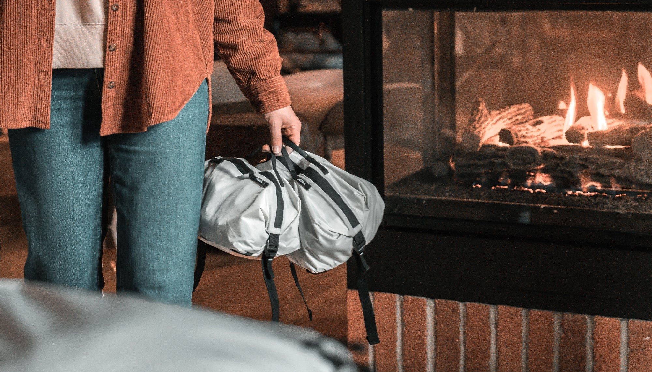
### how far away is the strap loop at (299,288) from the camera in this shot
A: 50.1 feet
B: 7.6 feet
C: 14.3 feet
D: 26.7 feet
B

### how far away is the white gear bag at (332,218) from the camera in this shot
A: 7.1 feet
B: 3.6 feet
A

### how far away is the spot at pixel (80,246) from the camera in this shot
A: 16.6 feet
B: 10.3 feet
C: 26.9 feet
D: 6.4 feet
D

